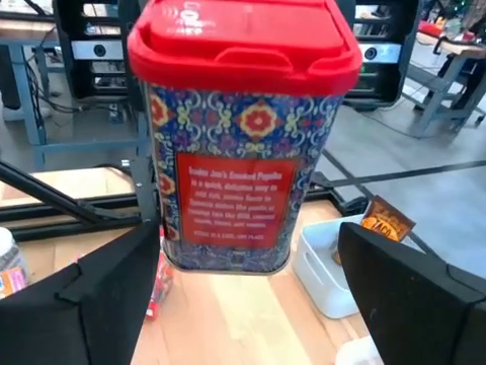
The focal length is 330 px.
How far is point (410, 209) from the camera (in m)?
2.20
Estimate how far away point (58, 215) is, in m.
0.59
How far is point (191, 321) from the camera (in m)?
0.48
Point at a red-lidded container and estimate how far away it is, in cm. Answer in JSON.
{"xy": [247, 65], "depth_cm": 6.1}
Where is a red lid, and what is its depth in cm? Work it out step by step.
Position in the image: (260, 46)
Edge pixels: (128, 47), (357, 47)
Span in the image = 357 − 128 = 229 px
Real span ≈ 4.5 cm
Distance from the camera = focal length × real span / span in the image = 330 × 4.5 / 229 = 6.5 cm
